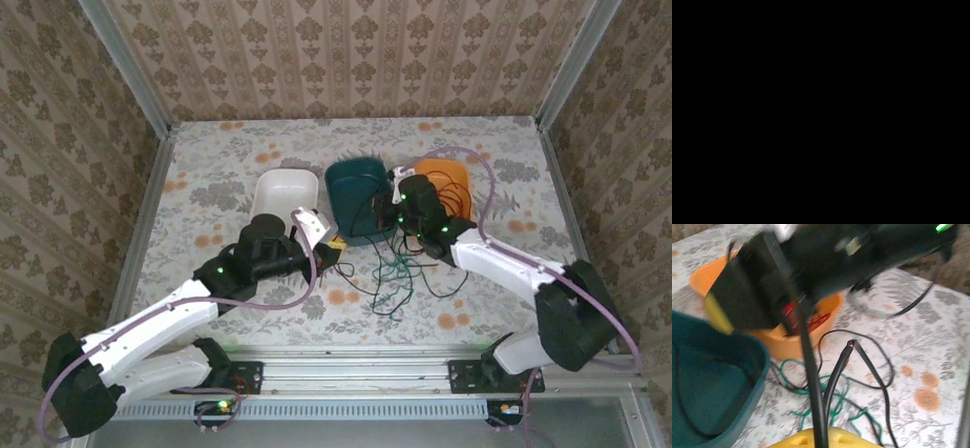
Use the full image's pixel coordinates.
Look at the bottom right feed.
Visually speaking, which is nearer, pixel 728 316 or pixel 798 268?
pixel 798 268

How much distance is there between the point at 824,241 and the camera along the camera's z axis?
0.529 ft

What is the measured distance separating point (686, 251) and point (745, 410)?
1.596 feet

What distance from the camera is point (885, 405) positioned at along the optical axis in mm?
354

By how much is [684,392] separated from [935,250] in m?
0.336

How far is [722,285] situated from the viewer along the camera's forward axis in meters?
0.179

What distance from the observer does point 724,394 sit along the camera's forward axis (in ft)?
1.091

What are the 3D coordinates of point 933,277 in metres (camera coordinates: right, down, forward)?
(0.298, -0.154, 0.662)

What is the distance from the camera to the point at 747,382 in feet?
1.150

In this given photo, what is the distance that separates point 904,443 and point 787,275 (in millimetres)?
276

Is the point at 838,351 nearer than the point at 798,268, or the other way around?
the point at 798,268

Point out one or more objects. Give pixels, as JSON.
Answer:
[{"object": "red cable", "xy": [820, 321]}, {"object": "orange tray", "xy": [710, 277]}]

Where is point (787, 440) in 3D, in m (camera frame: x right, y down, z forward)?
(-0.011, 0.035, 0.080)

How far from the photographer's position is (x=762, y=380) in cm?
28.6

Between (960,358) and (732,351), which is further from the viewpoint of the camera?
(960,358)

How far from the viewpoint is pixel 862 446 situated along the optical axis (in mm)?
73

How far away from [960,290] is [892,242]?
1.924 feet

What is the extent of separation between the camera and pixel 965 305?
560 mm
